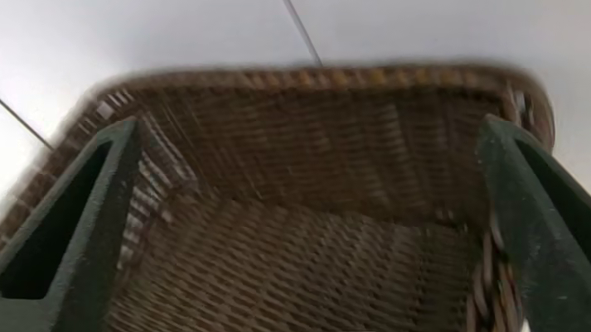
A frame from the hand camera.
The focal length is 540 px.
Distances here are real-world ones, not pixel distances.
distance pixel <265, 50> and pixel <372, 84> The distance of pixel <265, 50> from pixel <372, 84> is about 0.069 m.
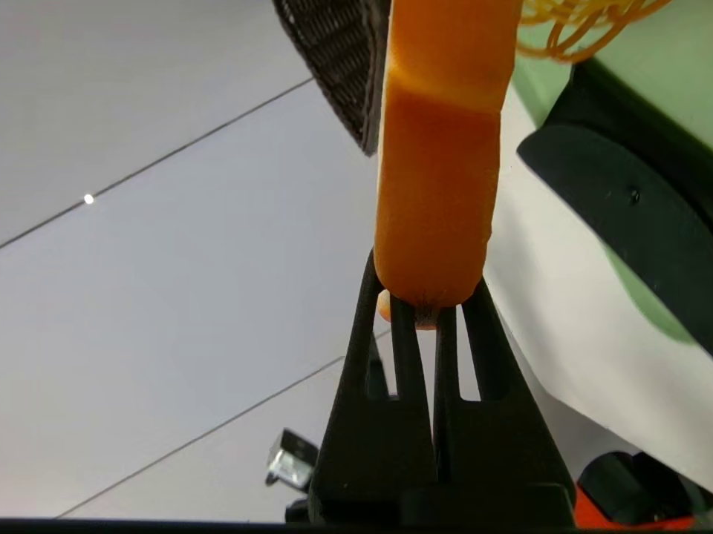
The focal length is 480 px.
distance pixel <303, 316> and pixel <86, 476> The distance of pixel <303, 316> from pixel <86, 476> is about 0.399 m.
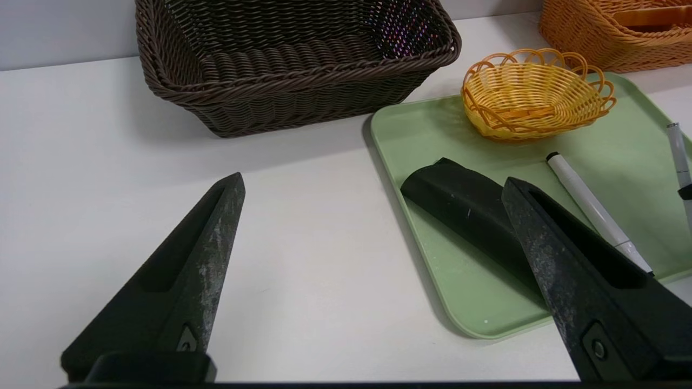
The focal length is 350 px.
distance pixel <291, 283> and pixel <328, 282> The distance of pixel <291, 283> from pixel <328, 282> is about 0.033 m.
